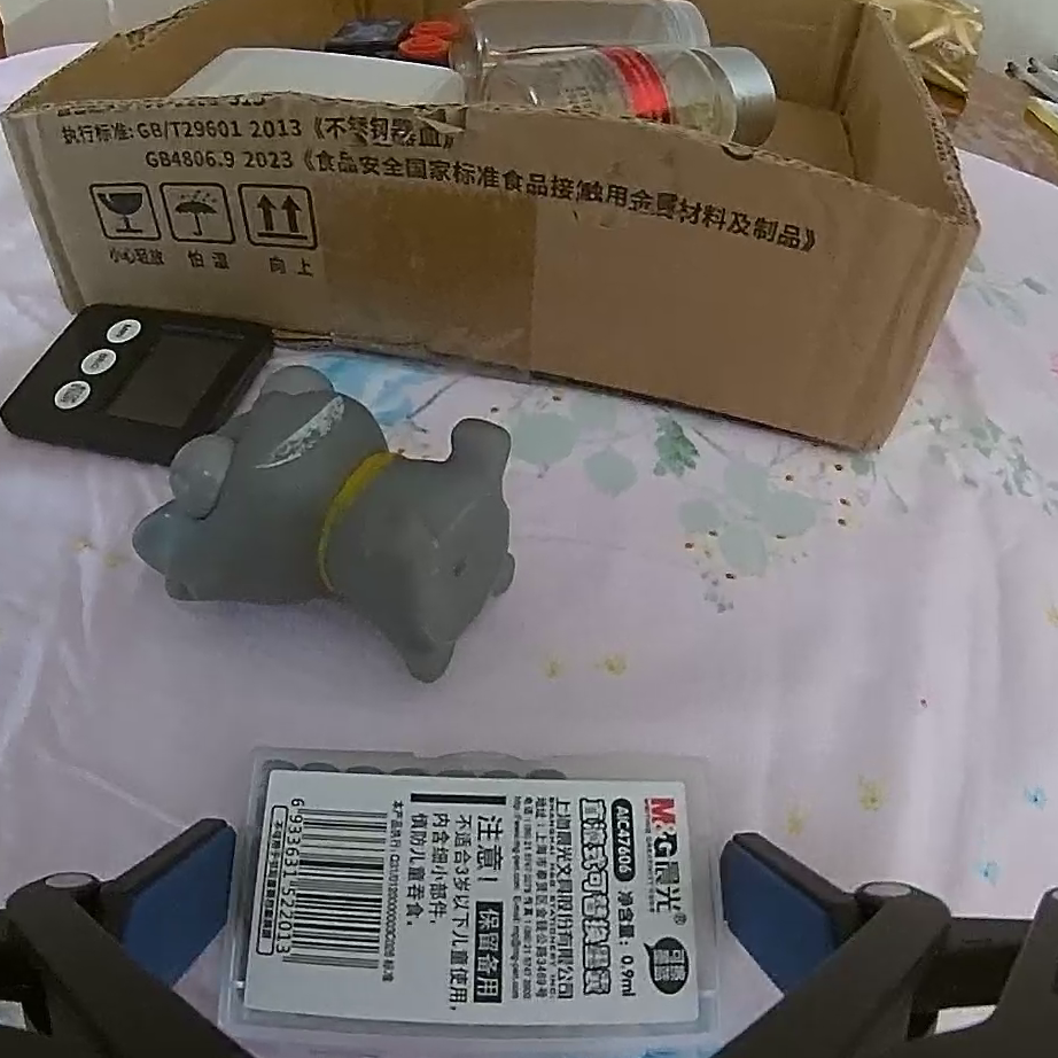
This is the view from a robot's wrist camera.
To find the black timer in the image after spotting the toy animal, should I look left or right?
Left
If the arm carries something sideways from the black timer to the toy animal, which direction does it move across the picture, right or left?
Right
